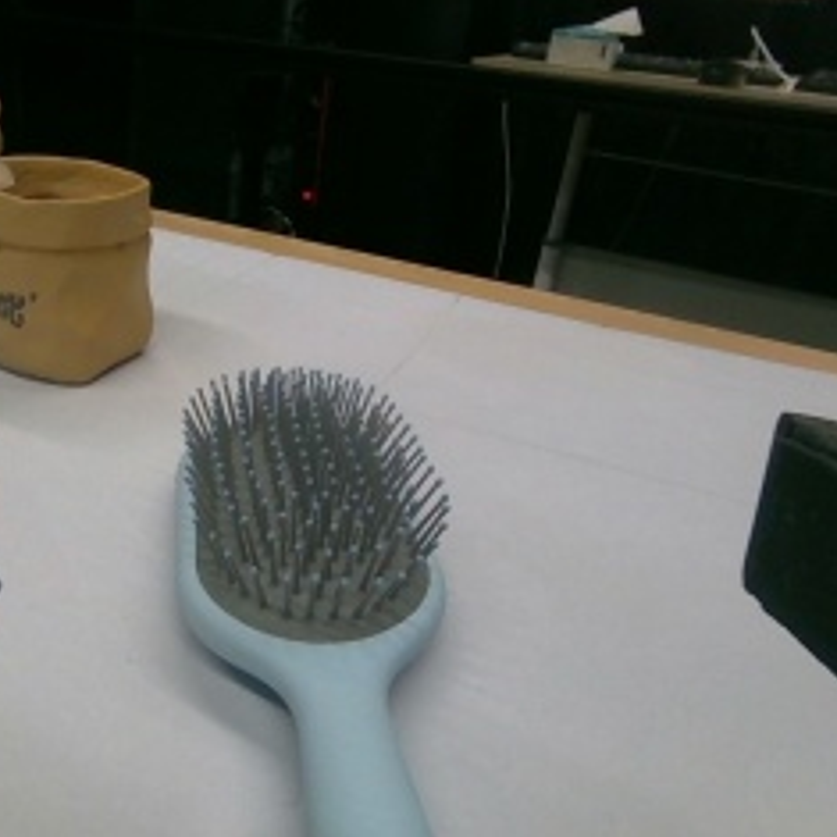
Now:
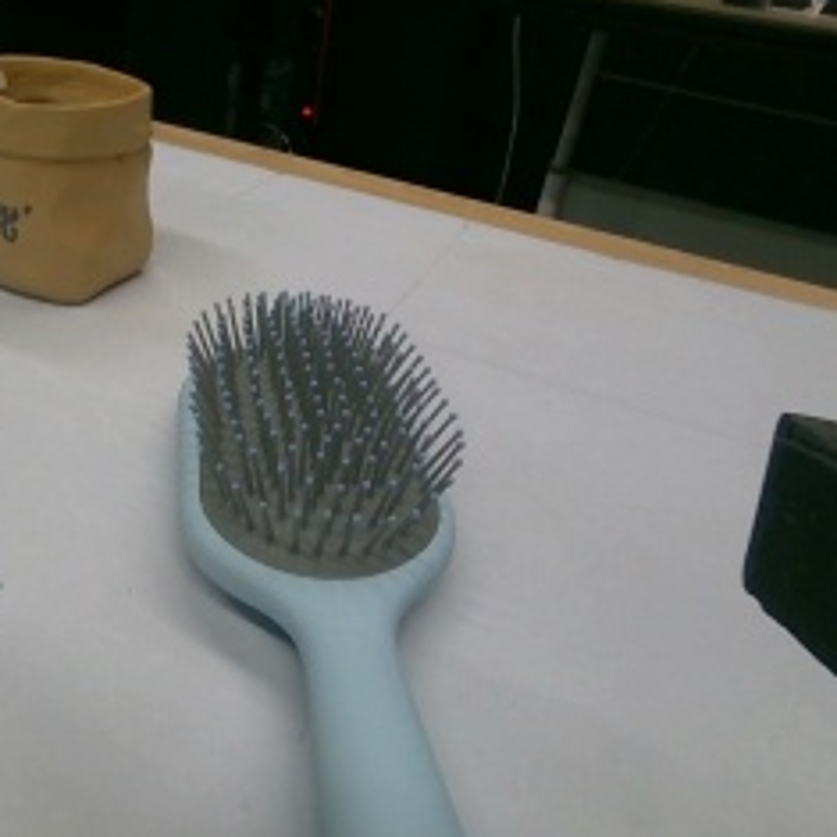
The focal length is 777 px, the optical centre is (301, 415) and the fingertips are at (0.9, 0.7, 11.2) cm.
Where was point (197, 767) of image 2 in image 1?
[193, 834]
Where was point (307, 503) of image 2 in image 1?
[298, 569]
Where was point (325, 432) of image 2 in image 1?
[315, 500]
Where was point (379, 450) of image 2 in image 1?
[367, 516]
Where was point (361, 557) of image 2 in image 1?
[351, 620]
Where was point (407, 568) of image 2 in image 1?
[397, 630]
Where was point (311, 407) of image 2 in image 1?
[301, 477]
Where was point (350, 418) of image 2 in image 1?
[339, 486]
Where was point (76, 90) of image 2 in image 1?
[80, 186]
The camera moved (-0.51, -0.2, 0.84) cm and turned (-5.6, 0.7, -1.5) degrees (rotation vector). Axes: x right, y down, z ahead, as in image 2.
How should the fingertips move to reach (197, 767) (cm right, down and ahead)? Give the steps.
In image 1: (193, 834)
Lens distortion: small
Without the rotation = (193, 834) rotated by (5.6, -0.7, 1.5) degrees = (179, 738)
Disparity in y = 738 − 767 = -29 px
Pixels from centre = 738 − 415 = 323 px
Depth = (focal length × move down − pixels from centre × move ahead) ÷ disparity = (777 × (-0.2) − 323 × 0.84) ÷ (-29) = (-155.4 − 271.32) ÷ (-29) = -426.72 ÷ (-29) = 14.7 cm
Right of the camera = (x − centre x) × depth ÷ focal length = (197 − 301) × 14.7 ÷ 777 = -2.0 cm
Down from the camera = (y − centre y) × depth ÷ focal length = (767 − 415) × 14.7 ÷ 777 = 6.7 cm
Offset = (right, down, depth) − fingertips = (-2.0, 6.7, 14.7) − (0.9, 0.7, 11.2) = (-2.9, 6.0, 3.5) cm
Between the fingers? no
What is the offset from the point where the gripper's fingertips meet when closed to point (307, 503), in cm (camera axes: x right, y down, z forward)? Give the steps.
In image 1: (298, 569)
Lens distortion: small
Without the rotation = (298, 569) rotated by (5.6, -0.7, 1.5) degrees = (286, 491)
Disparity in x = 286 − 307 = -21 px
Pixels from centre = 286 − 301 = -15 px
Depth = (focal length × move right − pixels from centre × move ahead) ÷ disparity = (777 × (-0.51) − (-15) × 0.84) ÷ (-21) = (-396.27 − (-12.6)) ÷ (-21) = -383.67 ÷ (-21) = 18.3 cm
Right of the camera = (x − centre x) × depth ÷ focal length = (307 − 301) × 18.3 ÷ 777 = 0.1 cm
Down from the camera = (y − centre y) × depth ÷ focal length = (503 − 415) × 18.3 ÷ 777 = 2.1 cm
Offset = (right, down, depth) − fingertips = (0.1, 2.1, 18.3) − (0.9, 0.7, 11.2) = (-0.8, 1.4, 7.1) cm
Between the fingers? no
